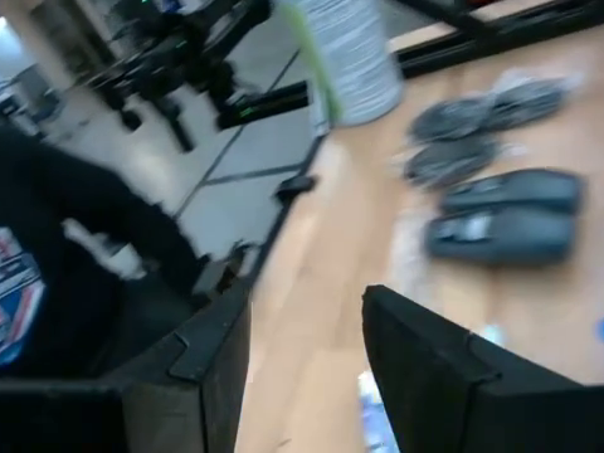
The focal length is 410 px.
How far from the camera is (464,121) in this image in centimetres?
46.8

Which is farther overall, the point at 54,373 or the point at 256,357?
the point at 54,373

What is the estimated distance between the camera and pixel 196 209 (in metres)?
2.307

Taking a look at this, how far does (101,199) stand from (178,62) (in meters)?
0.273

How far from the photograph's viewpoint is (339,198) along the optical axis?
50.4cm

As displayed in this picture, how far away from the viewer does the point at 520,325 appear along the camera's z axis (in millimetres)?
302

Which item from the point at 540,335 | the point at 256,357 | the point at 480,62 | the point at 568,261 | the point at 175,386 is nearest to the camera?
the point at 175,386

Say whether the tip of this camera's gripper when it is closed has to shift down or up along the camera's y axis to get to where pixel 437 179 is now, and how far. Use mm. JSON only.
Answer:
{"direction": "up", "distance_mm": 68}

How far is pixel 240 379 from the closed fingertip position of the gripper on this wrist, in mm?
29

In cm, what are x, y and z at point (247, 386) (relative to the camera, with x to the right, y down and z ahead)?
(-5.0, 14.3, 36.0)

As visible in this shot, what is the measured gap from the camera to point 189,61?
71.6 cm

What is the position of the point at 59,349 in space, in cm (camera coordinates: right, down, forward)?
(-37.2, 18.8, 58.8)

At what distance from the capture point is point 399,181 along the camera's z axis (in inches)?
18.81

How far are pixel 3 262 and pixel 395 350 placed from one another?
24.63 inches

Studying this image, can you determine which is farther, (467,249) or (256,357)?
(256,357)

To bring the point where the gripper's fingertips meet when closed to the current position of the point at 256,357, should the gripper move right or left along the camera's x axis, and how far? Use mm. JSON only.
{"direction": "left", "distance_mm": 44}

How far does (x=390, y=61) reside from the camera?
563 mm

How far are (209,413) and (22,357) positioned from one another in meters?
0.641

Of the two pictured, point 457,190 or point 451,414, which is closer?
point 451,414

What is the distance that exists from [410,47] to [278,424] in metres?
0.597

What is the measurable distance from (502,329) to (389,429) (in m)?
0.110

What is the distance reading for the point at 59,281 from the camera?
0.604 metres

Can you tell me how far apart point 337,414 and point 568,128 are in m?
0.355

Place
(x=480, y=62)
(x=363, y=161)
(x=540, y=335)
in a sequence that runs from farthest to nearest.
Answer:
1. (x=480, y=62)
2. (x=363, y=161)
3. (x=540, y=335)

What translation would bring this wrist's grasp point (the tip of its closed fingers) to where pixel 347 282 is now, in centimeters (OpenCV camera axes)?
(4.3, 3.5, 28.9)

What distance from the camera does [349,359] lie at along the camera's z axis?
33.8cm

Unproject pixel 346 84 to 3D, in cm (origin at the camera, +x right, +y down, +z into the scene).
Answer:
(5.8, -19.0, 55.3)
